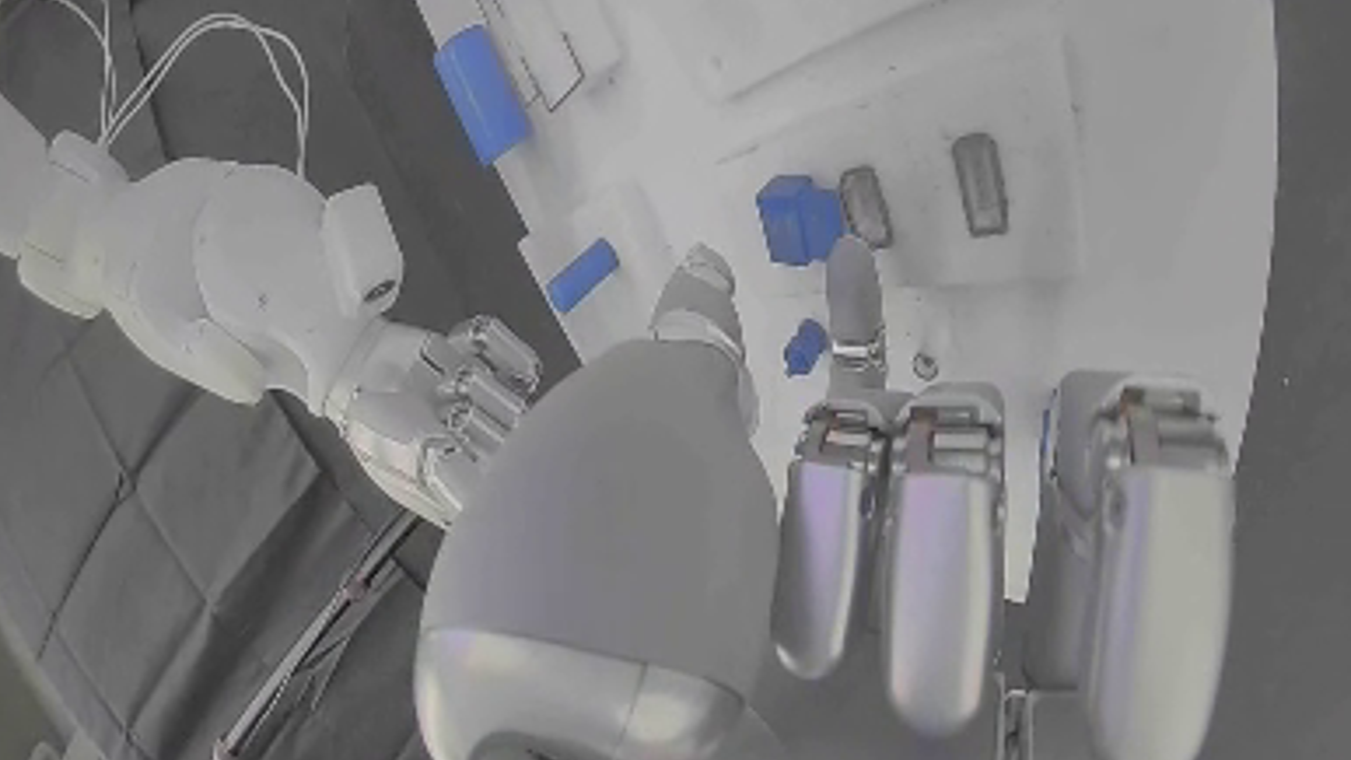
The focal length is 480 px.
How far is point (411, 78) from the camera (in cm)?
37.6
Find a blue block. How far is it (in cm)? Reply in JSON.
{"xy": [488, 103], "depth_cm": 23.2}
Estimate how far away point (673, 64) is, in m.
0.169
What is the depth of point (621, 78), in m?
0.192
